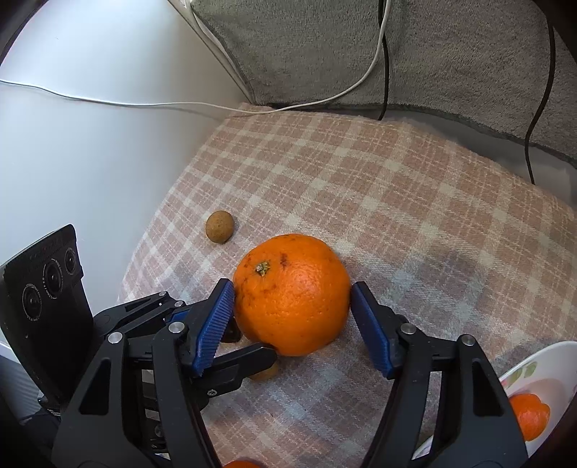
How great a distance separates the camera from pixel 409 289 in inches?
4.85

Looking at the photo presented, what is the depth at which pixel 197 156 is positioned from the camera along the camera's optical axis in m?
0.295

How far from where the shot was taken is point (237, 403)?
0.132 meters

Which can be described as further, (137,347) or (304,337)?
(304,337)

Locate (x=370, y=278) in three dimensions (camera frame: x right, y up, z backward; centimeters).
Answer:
(5.3, -3.3, -13.7)

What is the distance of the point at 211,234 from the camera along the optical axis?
0.629 ft

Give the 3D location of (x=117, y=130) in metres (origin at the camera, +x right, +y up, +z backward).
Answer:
(-0.220, 0.124, -0.199)

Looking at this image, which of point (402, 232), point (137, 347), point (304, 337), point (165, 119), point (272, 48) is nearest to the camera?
point (137, 347)

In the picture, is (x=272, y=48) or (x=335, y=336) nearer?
(x=335, y=336)

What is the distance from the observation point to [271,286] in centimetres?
10.7

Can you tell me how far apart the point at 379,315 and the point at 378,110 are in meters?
0.195

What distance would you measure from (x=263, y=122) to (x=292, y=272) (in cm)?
22.1

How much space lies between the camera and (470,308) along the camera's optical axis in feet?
0.323

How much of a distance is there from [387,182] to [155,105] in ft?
0.959

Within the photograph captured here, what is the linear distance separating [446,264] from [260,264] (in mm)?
118

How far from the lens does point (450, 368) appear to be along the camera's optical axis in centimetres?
5.5

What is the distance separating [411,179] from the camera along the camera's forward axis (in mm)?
151
